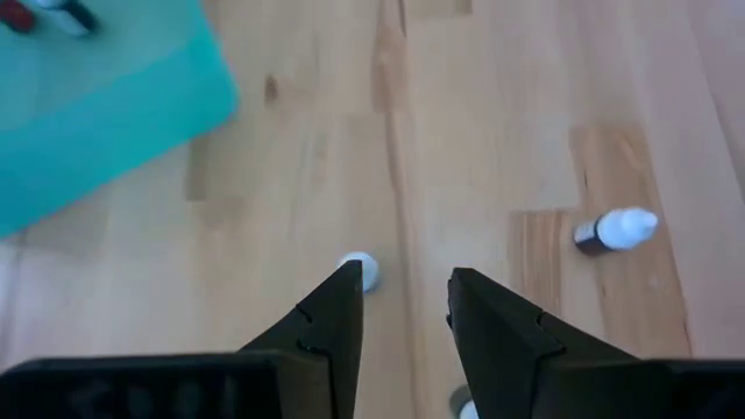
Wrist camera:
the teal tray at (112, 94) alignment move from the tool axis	12.3 centimetres to the left, then 4.8 centimetres up
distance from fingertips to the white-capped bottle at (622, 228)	11.4 centimetres
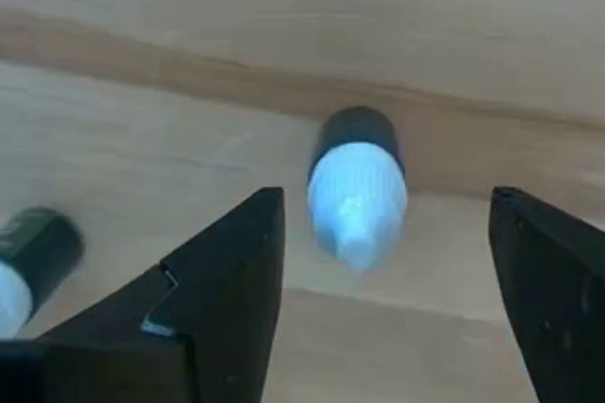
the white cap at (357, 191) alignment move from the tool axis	0.8 centimetres to the left, then 0.9 centimetres up
